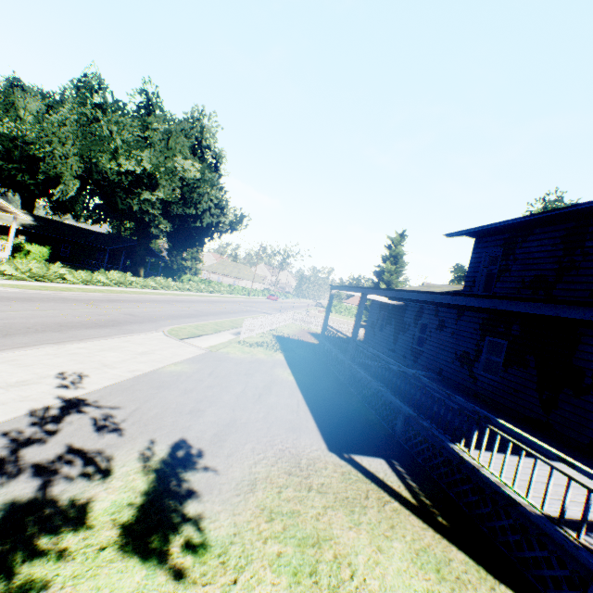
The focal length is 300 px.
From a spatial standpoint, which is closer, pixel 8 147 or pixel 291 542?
pixel 291 542

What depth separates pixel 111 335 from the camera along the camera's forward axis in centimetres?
1235

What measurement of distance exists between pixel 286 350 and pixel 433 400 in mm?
8903

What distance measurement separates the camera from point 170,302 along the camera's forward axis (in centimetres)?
2670

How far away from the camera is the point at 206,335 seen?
632 inches

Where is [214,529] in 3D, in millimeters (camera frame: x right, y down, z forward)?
(-1169, 3322, 4227)

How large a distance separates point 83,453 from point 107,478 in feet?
2.74

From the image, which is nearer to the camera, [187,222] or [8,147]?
[187,222]

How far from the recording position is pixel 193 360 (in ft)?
38.1

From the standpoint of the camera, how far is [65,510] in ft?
13.1

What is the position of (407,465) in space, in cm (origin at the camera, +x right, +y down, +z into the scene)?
(272, 415, 729)

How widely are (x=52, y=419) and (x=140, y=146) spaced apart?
94.6ft

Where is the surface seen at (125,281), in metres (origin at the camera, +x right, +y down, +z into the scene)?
(-16.49, -1.47, 28.59)

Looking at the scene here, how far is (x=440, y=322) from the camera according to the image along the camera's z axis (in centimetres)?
1547

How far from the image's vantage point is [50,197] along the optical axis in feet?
158

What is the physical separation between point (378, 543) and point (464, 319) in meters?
11.7

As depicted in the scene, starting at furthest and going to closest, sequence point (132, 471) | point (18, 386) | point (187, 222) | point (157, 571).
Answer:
point (187, 222) → point (18, 386) → point (132, 471) → point (157, 571)

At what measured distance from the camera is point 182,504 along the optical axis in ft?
14.9

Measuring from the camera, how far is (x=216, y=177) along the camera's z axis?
32.8 meters

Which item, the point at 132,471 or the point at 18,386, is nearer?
the point at 132,471

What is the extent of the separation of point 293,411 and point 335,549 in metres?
4.64

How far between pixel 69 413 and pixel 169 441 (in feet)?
7.29

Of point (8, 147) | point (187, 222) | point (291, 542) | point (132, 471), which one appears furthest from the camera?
point (8, 147)
